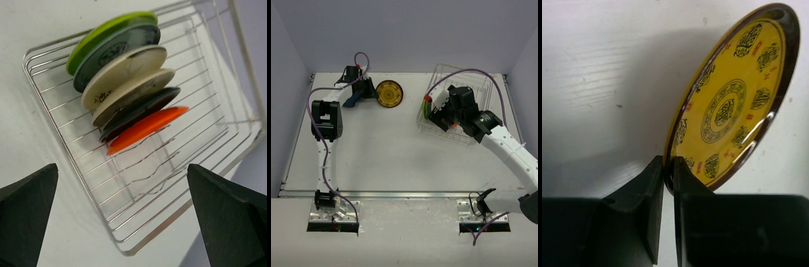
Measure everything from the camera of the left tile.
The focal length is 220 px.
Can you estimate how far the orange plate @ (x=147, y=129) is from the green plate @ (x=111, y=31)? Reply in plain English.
Somewhere around 128mm.
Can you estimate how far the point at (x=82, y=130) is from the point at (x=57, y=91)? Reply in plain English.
Somewhere around 78mm.
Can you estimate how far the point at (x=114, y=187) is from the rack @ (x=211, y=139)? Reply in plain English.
Somewhere around 289mm.
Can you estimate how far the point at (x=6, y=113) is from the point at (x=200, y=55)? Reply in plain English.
Somewhere around 439mm.
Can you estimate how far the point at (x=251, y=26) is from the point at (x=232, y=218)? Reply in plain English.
Somewhere around 509mm.
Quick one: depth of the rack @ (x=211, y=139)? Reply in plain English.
It's 560mm away.
